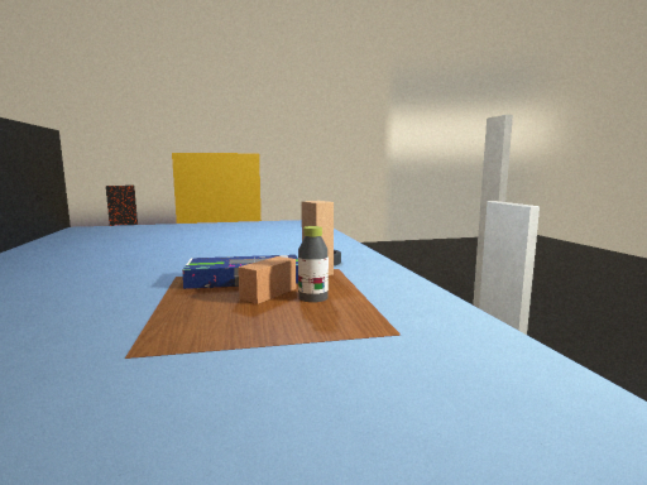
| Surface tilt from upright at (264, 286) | 0 degrees |
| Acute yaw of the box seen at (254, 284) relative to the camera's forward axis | 35 degrees |
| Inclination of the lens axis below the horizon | 11 degrees |
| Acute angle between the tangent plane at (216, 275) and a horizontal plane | 90 degrees |
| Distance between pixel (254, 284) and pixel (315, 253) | 11 cm |
